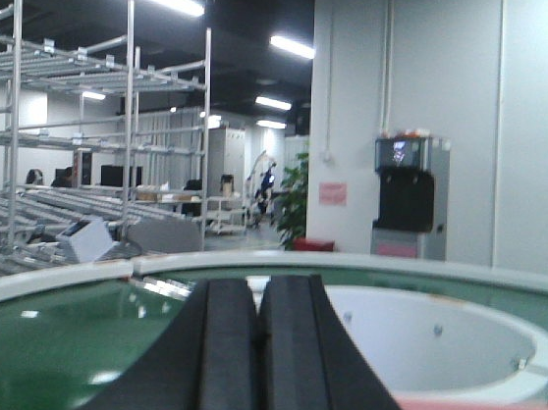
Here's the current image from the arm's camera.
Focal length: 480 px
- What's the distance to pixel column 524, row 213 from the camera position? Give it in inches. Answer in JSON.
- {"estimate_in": 127.0}
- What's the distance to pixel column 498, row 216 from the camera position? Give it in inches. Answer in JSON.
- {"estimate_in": 130.5}
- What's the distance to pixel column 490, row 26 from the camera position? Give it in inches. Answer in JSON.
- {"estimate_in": 130.3}
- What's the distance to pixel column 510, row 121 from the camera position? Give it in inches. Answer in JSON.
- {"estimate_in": 128.2}
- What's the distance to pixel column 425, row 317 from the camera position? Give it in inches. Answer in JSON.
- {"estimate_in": 42.9}
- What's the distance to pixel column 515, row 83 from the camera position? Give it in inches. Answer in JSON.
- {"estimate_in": 127.3}
